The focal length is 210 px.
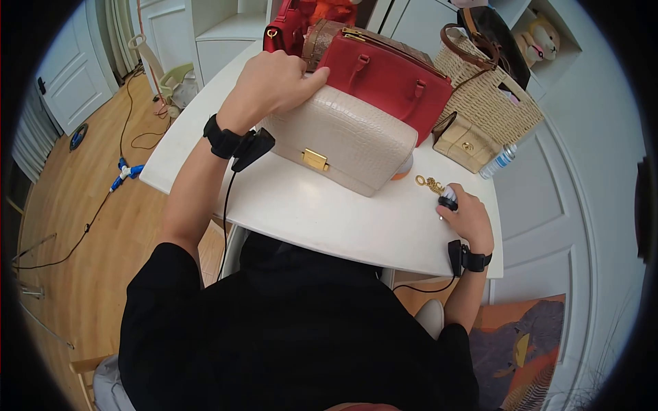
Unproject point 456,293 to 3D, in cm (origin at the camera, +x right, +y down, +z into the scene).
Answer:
(26.3, 17.4, 35.7)

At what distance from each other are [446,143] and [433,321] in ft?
1.435

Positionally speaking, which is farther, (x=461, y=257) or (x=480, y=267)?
(x=461, y=257)

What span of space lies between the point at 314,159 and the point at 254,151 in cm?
10.3

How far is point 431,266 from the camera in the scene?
372 mm

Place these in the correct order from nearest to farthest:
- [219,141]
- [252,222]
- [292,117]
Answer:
[219,141]
[292,117]
[252,222]

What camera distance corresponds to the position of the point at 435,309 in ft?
1.226

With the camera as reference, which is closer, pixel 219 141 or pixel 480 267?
pixel 219 141

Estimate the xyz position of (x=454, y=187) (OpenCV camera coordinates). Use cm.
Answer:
(26.2, -4.8, 38.7)

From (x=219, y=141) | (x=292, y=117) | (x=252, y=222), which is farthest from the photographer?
(x=252, y=222)

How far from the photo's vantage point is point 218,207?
30.9cm

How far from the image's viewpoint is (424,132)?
17.06 inches

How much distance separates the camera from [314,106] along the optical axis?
0.252 meters

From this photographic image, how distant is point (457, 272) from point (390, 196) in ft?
0.691

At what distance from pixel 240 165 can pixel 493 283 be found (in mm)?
1441

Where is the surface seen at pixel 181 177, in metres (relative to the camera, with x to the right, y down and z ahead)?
(-0.203, -0.045, 0.233)

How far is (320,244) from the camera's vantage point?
1.117 feet

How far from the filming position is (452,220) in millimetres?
365

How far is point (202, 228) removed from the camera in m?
0.285

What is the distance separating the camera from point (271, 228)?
33.3cm

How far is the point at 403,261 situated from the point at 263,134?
1.030 feet

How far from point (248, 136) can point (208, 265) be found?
902 mm
